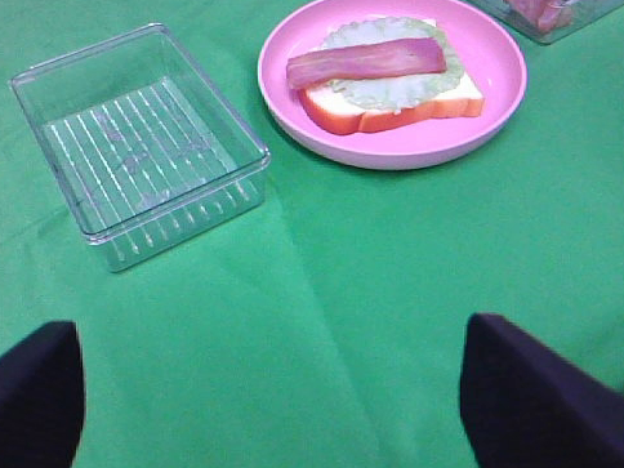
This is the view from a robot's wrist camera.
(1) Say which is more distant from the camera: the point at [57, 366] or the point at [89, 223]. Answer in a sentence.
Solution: Between the point at [57, 366] and the point at [89, 223], the one lying at greater depth is the point at [89, 223].
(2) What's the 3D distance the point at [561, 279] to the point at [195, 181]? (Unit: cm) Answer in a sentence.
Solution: Going straight from the point at [561, 279] to the point at [195, 181] covers 26.0 cm.
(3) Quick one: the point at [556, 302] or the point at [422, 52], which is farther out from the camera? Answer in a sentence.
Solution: Comparing the point at [556, 302] and the point at [422, 52], the more distant object is the point at [422, 52].
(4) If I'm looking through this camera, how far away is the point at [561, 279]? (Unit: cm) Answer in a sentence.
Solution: The photo places the point at [561, 279] at a depth of 42.3 cm.
